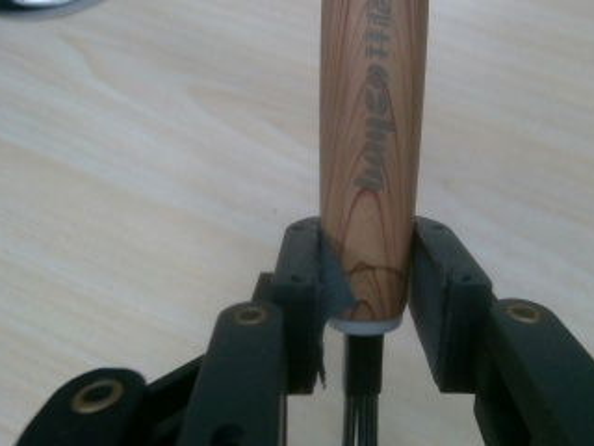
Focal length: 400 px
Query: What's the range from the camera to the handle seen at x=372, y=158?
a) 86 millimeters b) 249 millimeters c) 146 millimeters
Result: a
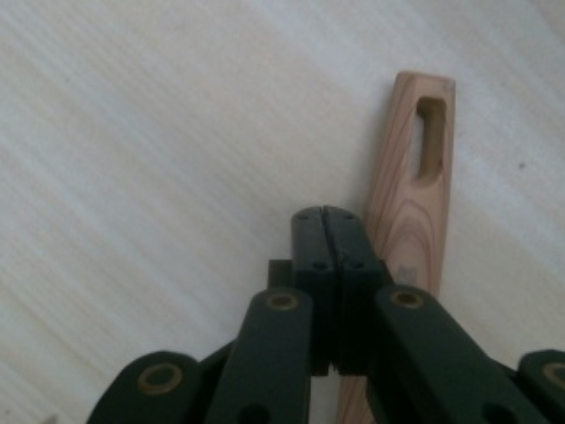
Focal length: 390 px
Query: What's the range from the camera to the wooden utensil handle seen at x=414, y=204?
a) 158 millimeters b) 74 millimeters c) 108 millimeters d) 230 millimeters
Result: c
